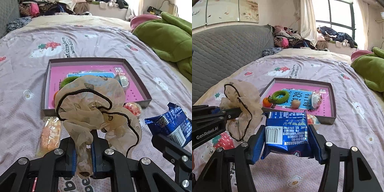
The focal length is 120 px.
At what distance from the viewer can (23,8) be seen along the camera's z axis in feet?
3.492

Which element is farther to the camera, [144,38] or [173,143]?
[144,38]

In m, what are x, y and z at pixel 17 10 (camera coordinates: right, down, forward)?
(-0.992, -1.154, 0.979)

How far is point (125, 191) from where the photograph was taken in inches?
1.68

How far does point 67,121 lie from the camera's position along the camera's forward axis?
0.289 ft

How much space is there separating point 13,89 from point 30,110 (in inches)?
4.44

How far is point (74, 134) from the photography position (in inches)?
3.33

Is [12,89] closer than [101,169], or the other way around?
[101,169]

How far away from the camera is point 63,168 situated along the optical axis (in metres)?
0.065

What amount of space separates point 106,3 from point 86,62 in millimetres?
2636

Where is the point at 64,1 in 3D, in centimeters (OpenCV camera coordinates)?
(-53.4, -175.7, 158.7)

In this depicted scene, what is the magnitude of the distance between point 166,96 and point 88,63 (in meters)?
0.317

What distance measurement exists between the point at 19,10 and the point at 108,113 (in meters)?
1.839

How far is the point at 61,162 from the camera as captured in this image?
2.75 inches

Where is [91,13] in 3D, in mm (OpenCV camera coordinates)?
(-48, -1911, 2215)

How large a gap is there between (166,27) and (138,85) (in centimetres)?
55.3

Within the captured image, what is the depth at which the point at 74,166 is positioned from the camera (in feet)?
0.225

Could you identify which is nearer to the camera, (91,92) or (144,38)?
(91,92)

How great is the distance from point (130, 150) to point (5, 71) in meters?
0.479

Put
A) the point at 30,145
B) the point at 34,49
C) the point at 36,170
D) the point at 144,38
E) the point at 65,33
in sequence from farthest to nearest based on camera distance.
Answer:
the point at 144,38, the point at 65,33, the point at 34,49, the point at 30,145, the point at 36,170

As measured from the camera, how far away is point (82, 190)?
0.522 feet

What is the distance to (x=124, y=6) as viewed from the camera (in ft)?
7.202

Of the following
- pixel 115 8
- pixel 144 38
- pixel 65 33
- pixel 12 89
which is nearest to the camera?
pixel 12 89
